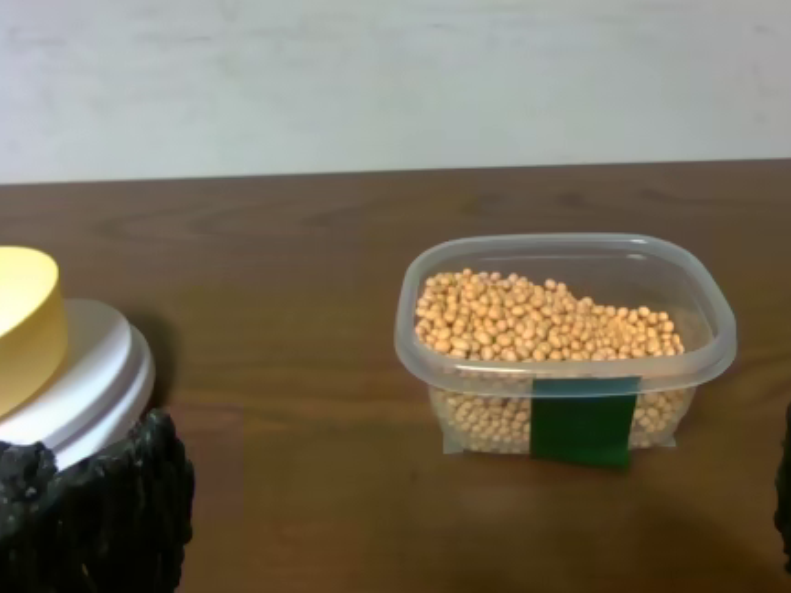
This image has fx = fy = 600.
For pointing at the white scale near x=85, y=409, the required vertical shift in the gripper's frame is down.
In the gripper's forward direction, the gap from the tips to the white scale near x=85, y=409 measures 157 millimeters.
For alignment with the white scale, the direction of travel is left.
